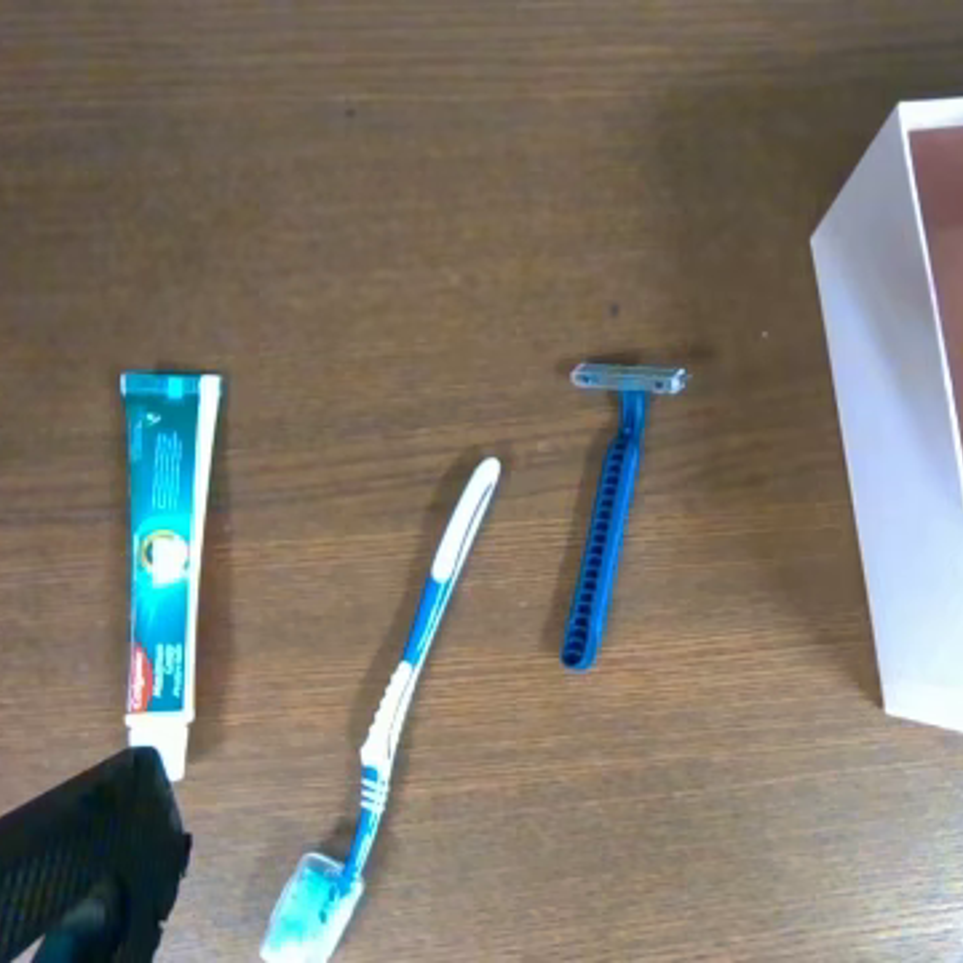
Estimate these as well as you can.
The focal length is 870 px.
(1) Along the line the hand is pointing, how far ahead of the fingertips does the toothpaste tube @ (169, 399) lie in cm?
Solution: about 22.8 cm
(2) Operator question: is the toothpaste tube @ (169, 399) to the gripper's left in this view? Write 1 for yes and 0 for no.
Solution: 1
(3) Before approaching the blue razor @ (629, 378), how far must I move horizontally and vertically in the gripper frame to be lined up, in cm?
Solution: 1.0 cm to the right / 3.6 cm down
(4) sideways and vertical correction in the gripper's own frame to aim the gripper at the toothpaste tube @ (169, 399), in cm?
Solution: 16.0 cm to the left / 4.0 cm down
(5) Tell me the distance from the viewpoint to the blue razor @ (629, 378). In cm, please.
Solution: about 32.7 cm
